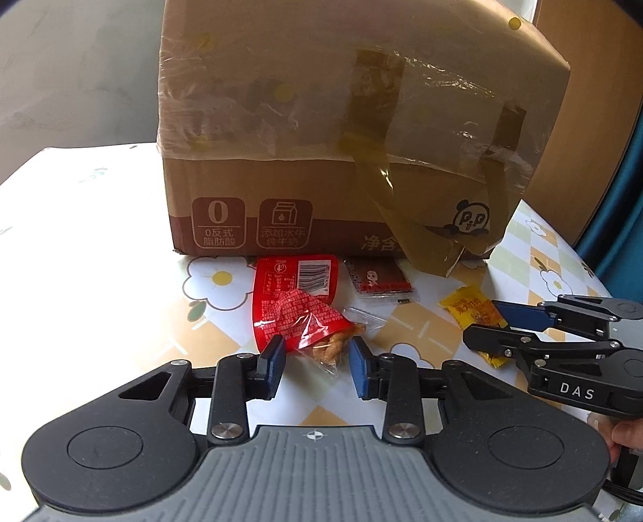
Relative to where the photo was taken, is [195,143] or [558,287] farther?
[558,287]

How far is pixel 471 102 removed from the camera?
13.7 cm

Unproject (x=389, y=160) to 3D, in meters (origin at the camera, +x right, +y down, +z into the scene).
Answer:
(0.041, -0.062, 0.157)

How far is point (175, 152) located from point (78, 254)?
0.395 feet

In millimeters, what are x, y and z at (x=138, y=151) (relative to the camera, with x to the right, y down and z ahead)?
(-225, -150, 309)

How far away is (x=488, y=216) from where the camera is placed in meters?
0.20

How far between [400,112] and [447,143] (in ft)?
0.13

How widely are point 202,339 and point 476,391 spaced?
131 mm

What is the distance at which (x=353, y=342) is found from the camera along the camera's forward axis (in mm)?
128

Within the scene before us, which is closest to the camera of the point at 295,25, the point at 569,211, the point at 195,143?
the point at 295,25

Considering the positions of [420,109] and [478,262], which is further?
[478,262]

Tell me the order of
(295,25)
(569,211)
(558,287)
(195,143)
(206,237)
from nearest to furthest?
(295,25)
(195,143)
(206,237)
(558,287)
(569,211)

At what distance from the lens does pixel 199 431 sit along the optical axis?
0.11 m

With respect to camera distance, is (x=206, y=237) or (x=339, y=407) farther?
(x=206, y=237)

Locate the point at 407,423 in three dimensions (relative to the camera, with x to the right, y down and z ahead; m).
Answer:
(0.022, 0.037, 0.062)

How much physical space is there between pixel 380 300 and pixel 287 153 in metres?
0.11

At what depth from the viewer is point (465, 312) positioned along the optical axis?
0.611 feet

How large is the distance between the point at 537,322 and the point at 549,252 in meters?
0.19

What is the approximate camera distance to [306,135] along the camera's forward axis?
141 mm

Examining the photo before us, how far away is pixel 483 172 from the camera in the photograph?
17.2cm

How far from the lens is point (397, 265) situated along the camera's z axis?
0.722ft

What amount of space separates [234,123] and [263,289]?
0.09 metres

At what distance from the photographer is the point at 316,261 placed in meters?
0.19
